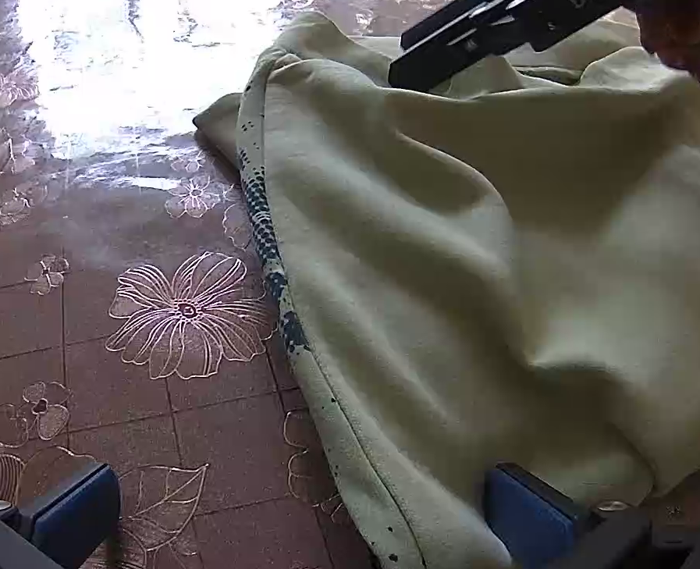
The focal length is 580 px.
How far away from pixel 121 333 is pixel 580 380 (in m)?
0.15

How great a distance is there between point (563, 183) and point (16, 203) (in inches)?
9.46

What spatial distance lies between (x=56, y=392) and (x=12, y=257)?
0.245ft

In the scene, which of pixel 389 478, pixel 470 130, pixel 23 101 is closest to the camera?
pixel 389 478

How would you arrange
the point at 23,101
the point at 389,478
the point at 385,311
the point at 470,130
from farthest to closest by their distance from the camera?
the point at 23,101 → the point at 470,130 → the point at 385,311 → the point at 389,478

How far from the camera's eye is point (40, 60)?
1.096 ft

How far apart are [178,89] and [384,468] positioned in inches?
9.86

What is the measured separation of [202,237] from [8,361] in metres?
0.09

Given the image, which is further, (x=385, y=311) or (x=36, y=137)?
(x=36, y=137)

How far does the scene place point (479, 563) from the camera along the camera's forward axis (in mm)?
129

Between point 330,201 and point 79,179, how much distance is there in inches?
5.15

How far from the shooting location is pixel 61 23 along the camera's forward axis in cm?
37.7

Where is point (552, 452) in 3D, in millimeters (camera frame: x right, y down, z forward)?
(62, 49, 164)

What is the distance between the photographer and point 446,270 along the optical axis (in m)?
0.18

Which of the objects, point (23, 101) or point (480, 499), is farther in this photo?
point (23, 101)

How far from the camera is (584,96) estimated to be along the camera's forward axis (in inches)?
8.89

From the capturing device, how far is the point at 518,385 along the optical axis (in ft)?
0.57

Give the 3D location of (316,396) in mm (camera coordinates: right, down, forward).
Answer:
(-9, 30, 156)

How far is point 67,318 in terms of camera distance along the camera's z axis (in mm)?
193

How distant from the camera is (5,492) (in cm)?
14.6

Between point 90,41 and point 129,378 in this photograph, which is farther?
point 90,41

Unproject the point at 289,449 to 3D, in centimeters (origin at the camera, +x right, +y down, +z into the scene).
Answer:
(-1.8, 4.9, 16.8)

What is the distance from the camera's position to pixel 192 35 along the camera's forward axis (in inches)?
14.12
